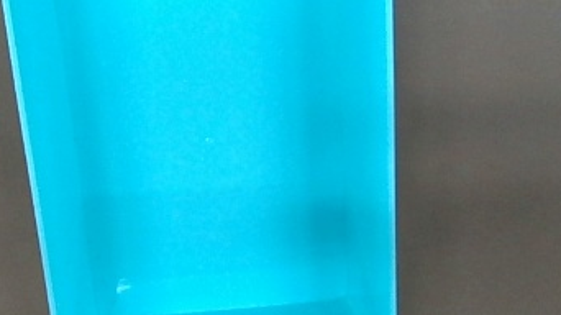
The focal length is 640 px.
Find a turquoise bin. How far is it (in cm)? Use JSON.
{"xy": [202, 63], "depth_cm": 44.0}
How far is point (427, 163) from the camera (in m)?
0.459
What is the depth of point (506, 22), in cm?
43.6
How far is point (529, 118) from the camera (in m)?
0.451
